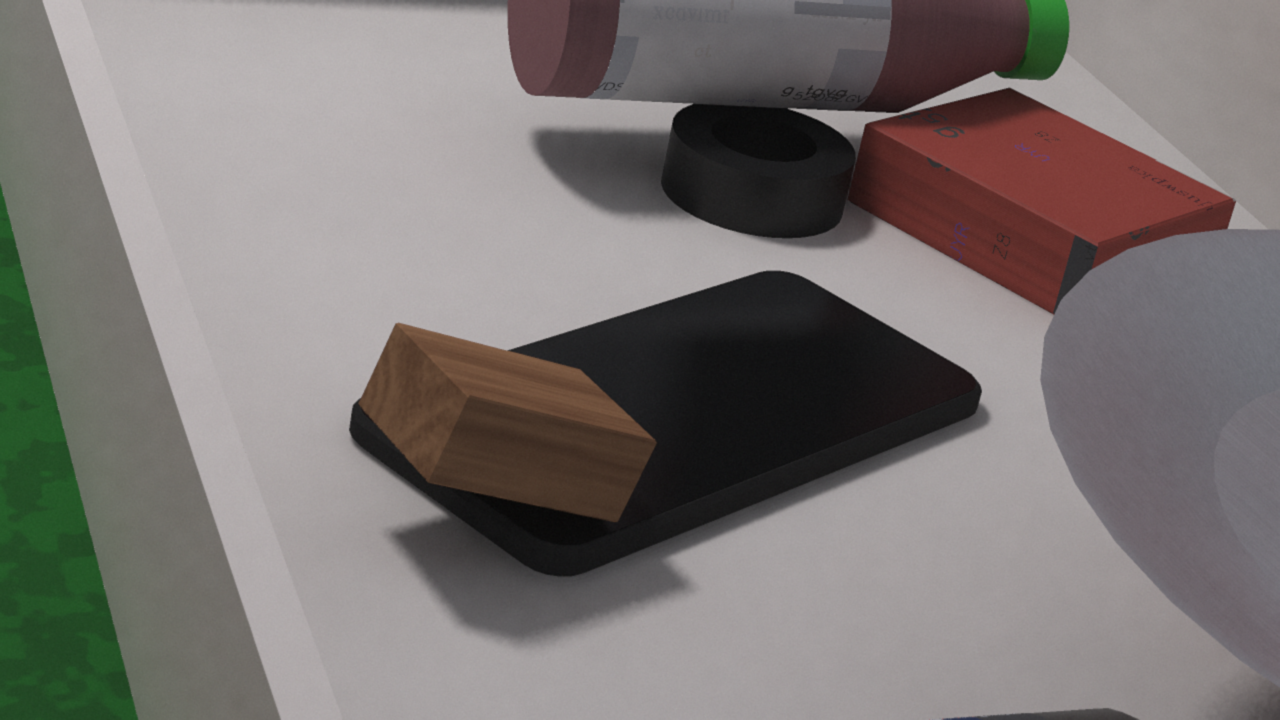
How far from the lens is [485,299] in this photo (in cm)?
66.7

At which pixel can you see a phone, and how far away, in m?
(719, 412), 0.618 m

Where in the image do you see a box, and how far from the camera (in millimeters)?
(1024,191), 726 millimeters

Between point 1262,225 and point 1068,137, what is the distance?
8.1 cm

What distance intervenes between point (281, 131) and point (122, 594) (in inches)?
10.11

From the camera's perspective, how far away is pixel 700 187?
2.401 feet

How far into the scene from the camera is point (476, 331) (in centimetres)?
65.1

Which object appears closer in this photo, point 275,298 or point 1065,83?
point 275,298

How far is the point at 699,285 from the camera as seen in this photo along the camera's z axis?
0.697 metres

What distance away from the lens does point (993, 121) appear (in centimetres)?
77.1

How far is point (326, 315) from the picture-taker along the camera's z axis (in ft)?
2.114

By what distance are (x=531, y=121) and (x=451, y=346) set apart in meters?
0.235

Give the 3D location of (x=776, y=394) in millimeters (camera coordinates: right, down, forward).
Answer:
(34, 9, 631)

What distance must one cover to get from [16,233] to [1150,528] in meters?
0.320

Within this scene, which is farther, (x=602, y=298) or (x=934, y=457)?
(x=602, y=298)

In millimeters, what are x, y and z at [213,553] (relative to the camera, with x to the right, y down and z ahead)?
(-72, 32, 424)

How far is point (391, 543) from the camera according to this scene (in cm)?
55.7

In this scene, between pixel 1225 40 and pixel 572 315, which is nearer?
pixel 572 315

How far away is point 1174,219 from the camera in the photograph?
728 mm
